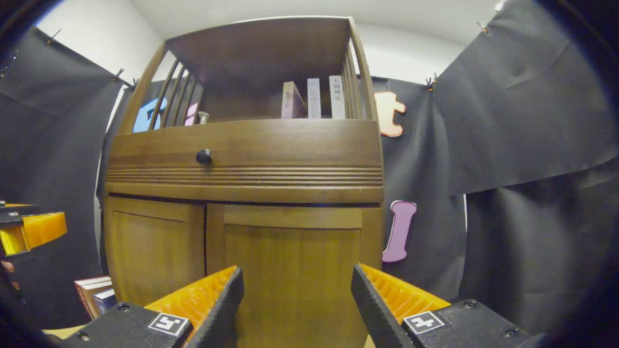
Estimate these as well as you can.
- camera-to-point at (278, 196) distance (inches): 12.1
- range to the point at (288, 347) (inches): 10.4
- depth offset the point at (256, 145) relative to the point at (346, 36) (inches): -8.0
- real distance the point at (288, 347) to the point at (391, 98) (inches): 48.3
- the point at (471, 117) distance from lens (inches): 27.8
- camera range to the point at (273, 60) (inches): 25.9
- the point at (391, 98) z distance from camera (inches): 41.8
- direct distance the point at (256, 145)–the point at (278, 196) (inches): 3.9
